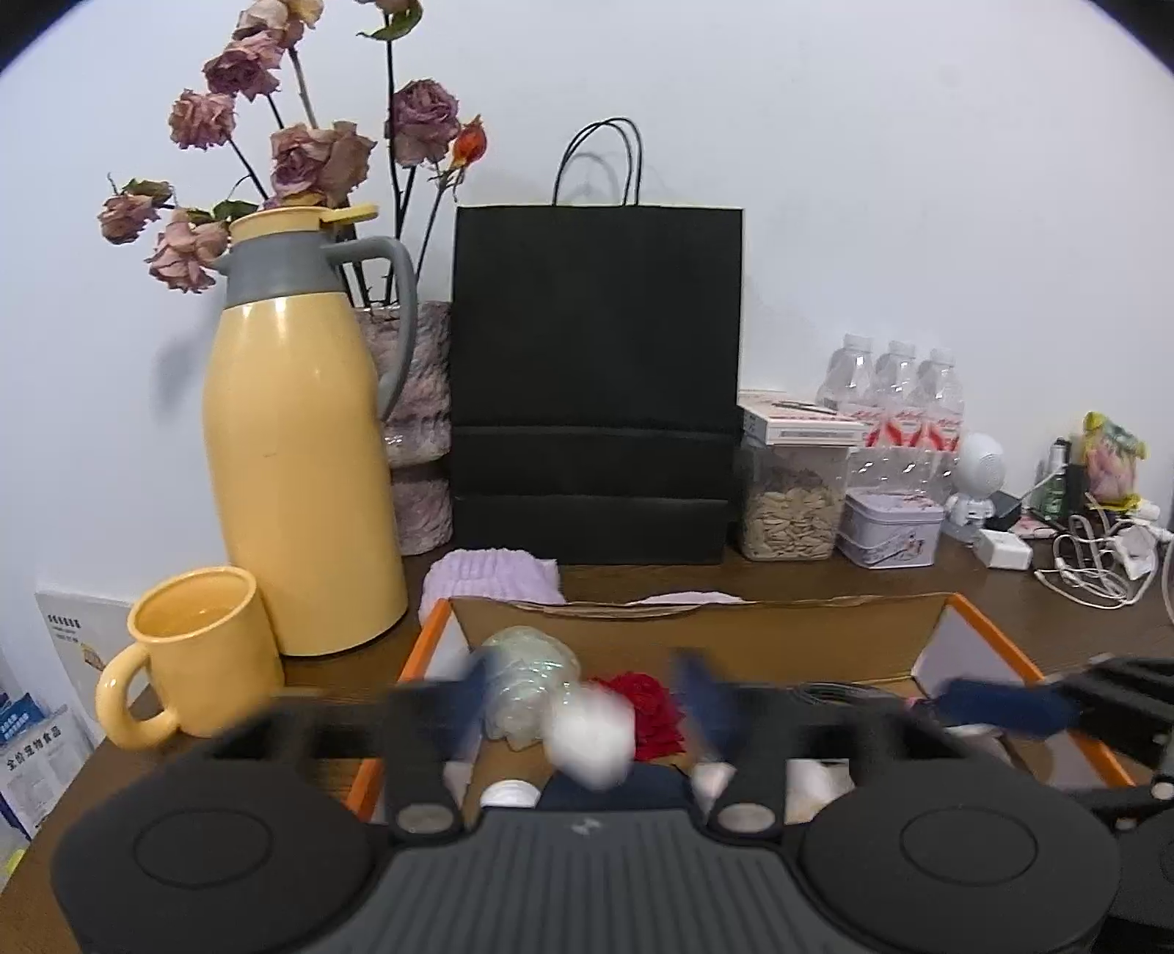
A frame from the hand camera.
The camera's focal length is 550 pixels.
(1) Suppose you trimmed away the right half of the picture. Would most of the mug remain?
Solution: Yes.
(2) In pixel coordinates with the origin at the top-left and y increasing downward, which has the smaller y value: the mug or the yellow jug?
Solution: The yellow jug.
